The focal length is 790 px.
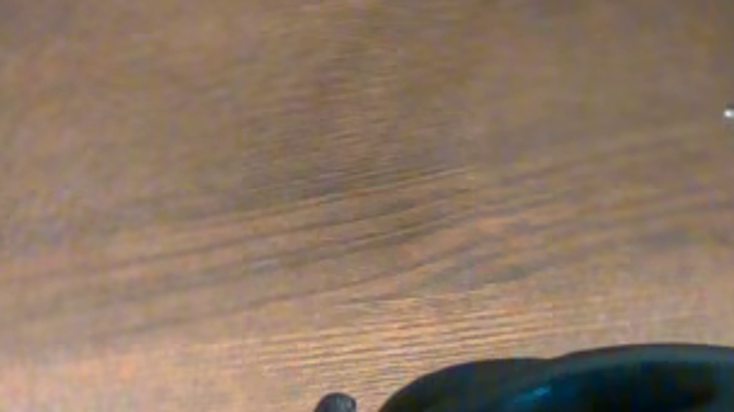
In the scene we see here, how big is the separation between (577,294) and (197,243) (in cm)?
12.4

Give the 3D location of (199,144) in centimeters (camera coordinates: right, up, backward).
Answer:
(-5.4, 2.0, -25.9)

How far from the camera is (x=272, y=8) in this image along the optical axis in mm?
259

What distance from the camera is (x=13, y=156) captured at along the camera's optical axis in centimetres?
26.1

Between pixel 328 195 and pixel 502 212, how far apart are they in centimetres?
5.7

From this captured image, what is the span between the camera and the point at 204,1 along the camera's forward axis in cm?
26.0

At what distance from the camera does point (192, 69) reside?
25.9 centimetres

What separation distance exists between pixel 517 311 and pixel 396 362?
1.65 inches

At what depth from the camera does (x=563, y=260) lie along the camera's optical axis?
25.3 centimetres

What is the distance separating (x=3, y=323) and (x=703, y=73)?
0.794 ft

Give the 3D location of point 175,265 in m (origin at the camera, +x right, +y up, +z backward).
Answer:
(-0.061, -0.019, -0.258)

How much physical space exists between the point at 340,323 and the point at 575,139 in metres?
0.097

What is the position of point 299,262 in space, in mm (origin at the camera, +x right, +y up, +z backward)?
(-22, -18, -256)

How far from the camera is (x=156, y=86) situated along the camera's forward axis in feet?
0.852

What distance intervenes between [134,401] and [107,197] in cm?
6.6

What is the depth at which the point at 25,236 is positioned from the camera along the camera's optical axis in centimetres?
26.0

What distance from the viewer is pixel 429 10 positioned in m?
0.257

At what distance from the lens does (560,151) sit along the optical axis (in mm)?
254
